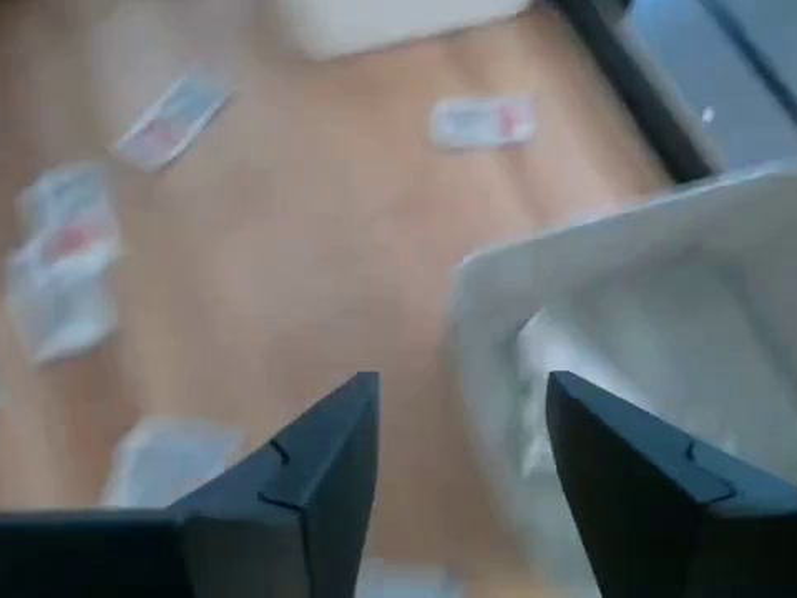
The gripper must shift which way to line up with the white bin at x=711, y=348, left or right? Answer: right
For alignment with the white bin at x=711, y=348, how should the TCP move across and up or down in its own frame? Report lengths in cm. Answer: Move 14.6 centimetres to the right and 7.1 centimetres down.
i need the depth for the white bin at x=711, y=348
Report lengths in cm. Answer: Its depth is about 28.9 centimetres.
